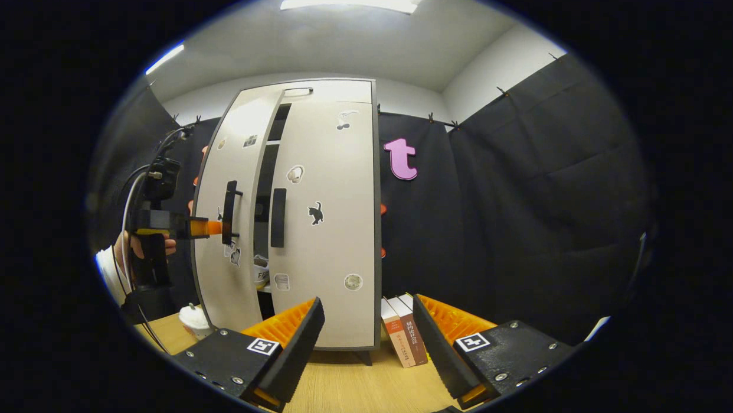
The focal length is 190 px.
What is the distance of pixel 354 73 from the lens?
162.6cm

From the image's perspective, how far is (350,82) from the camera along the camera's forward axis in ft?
1.776

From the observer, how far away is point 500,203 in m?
0.733

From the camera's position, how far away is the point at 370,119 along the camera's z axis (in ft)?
1.634

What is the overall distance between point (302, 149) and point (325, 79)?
373 mm

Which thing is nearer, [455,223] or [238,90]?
[238,90]

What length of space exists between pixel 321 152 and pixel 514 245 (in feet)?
2.807

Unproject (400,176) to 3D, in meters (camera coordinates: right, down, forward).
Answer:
(0.184, -0.186, 1.000)

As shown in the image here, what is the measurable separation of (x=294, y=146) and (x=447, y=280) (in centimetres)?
98.3

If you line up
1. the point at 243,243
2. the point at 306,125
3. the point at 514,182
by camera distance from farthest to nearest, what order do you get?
the point at 514,182, the point at 306,125, the point at 243,243

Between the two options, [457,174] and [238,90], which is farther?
[457,174]

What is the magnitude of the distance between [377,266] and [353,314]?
0.152m

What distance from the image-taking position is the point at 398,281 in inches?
34.87

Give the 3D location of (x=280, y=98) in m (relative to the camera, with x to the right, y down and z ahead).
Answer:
(-0.271, -0.392, 0.461)

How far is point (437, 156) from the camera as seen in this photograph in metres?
1.047

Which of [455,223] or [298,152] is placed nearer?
[298,152]

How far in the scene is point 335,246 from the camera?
1.358 feet

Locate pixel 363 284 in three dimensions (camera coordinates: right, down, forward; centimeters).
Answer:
(-0.7, 20.8, 41.0)

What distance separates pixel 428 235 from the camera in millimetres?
939

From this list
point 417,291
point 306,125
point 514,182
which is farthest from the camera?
point 417,291

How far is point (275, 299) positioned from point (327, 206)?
0.292 meters

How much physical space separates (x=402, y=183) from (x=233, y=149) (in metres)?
0.818

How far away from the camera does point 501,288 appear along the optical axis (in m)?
0.623
